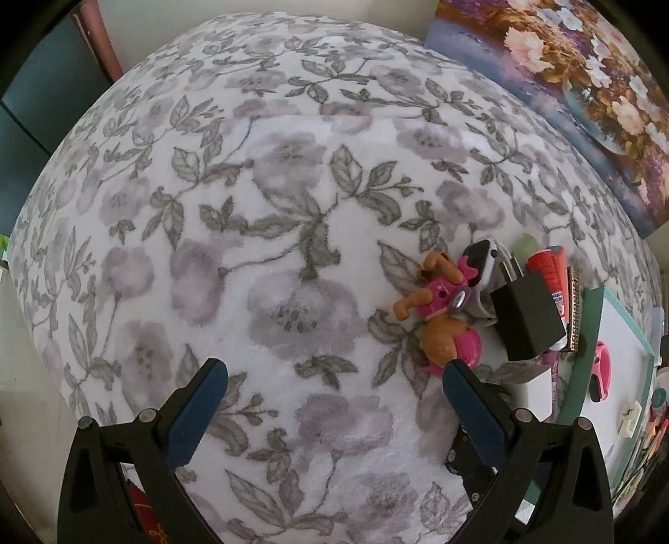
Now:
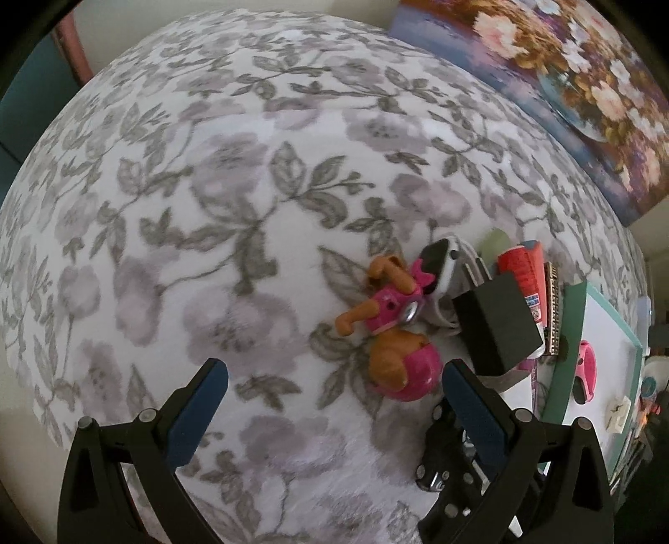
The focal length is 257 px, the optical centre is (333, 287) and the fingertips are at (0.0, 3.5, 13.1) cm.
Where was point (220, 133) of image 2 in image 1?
[278, 131]
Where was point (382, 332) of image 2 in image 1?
[433, 318]
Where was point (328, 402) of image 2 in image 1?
[381, 382]
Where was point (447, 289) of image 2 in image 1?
[487, 283]
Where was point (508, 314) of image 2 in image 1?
[537, 306]
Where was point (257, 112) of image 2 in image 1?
[313, 114]
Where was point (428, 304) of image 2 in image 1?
[472, 295]
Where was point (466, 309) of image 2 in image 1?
[503, 301]
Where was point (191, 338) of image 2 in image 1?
[253, 319]
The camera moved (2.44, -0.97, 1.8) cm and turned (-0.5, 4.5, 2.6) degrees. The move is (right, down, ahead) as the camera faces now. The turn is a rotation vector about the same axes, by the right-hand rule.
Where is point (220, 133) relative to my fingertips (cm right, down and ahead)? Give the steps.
Same point in image 1: (278, 131)
Lens distortion: too large to triangulate
Depth ≈ 17.1 cm
Right of the camera ≈ -9.4 cm
Down from the camera ≈ -12.8 cm
From the fingertips = (right, down, depth) - fingertips = (-9.4, -12.8, 17.1) - (0.0, 3.5, 13.1) = (-9.4, -16.3, 4.0) cm
If I closed now, would that point be between the fingertips? no
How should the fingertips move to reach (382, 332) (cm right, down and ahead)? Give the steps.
Same point in image 1: (433, 318)
Lens distortion: too large to triangulate
Depth ≈ 13.4 cm
Right of the camera = (x - centre x) × depth / focal length = (382 - 333) × 13.4 / 257 = 2.6 cm
Down from the camera = (y - centre y) × depth / focal length = (332 - 287) × 13.4 / 257 = 2.3 cm
From the fingertips = (right, down, depth) - fingertips = (2.6, 2.3, 13.4) - (0.0, 3.5, 13.1) = (2.6, -1.2, 0.3) cm
If I closed now, would that point be between the fingertips? maybe
